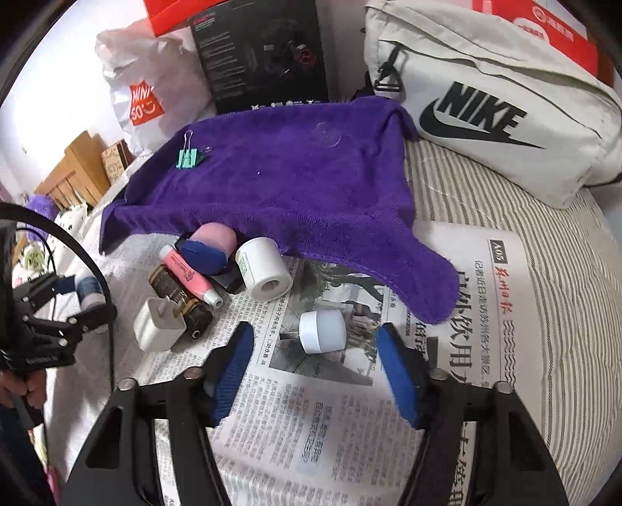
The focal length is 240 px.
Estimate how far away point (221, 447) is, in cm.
9.9
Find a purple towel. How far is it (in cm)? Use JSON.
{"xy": [292, 183], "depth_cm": 21.4}
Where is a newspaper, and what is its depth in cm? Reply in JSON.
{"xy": [350, 428], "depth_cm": 10.3}
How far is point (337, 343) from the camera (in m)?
0.12
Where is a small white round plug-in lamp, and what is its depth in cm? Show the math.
Position in the image: (322, 326)
Endpoints: (310, 311), (316, 354)
Apparent span = sqrt((316 - 310)^2 + (354 - 311)^2) = 43 px
True span ≈ 2.4 cm
Distance = focal length * true span / apparent span = 240 * 2.4 / 43 = 13.4 cm
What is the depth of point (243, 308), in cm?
15.4
